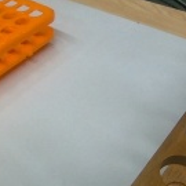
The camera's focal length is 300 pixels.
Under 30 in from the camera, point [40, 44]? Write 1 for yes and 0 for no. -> 1
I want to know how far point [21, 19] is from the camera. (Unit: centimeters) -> Its depth is about 34.1 cm.
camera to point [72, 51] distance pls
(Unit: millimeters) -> Point [72, 51] sits about 374 mm away.
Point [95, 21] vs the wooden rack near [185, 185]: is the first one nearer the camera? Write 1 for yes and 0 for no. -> 0
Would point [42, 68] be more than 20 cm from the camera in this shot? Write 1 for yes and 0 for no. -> 1
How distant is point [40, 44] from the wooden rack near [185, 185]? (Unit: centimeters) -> I'd say 21.4 cm.
